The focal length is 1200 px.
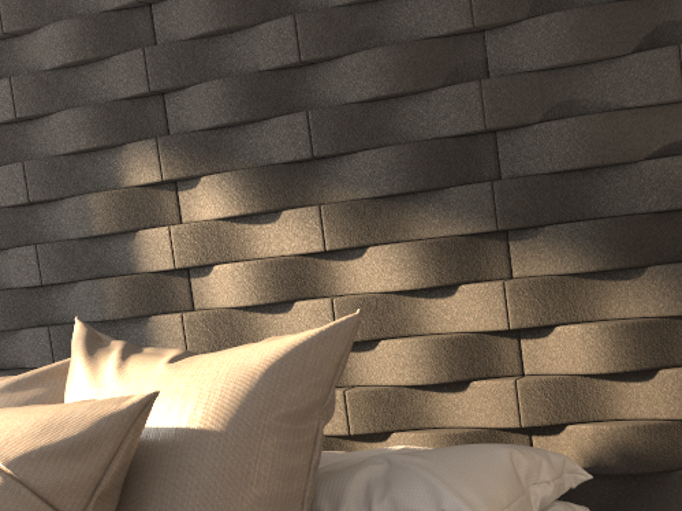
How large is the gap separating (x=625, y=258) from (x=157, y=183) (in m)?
1.13

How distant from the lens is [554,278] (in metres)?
2.34

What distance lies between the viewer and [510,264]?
2.41m

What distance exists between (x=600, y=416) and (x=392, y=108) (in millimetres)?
762

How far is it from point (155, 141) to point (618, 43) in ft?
3.57

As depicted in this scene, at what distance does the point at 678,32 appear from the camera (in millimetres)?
2210

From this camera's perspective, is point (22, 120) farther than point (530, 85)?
Yes

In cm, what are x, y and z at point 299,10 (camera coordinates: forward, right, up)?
(262, -8, 52)

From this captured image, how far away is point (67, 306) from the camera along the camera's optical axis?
301cm

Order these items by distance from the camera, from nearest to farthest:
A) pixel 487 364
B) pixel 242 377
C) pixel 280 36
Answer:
pixel 242 377 < pixel 487 364 < pixel 280 36

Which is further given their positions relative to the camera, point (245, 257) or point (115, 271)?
point (115, 271)

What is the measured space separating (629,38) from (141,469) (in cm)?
117

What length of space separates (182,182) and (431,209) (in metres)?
0.64

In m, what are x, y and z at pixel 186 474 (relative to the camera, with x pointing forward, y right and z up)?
(1.95, -0.25, -0.35)

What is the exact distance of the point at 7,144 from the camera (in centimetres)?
305

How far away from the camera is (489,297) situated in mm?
2398

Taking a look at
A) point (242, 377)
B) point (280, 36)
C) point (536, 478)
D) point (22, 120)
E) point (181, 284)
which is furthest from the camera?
point (22, 120)

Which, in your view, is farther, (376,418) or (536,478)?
(376,418)

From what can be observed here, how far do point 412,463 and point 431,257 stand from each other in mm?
504

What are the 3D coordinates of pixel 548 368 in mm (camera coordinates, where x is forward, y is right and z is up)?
(2373, 416, -225)

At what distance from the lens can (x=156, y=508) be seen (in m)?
1.95

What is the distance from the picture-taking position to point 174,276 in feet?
9.30

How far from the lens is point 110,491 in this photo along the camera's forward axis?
192 centimetres
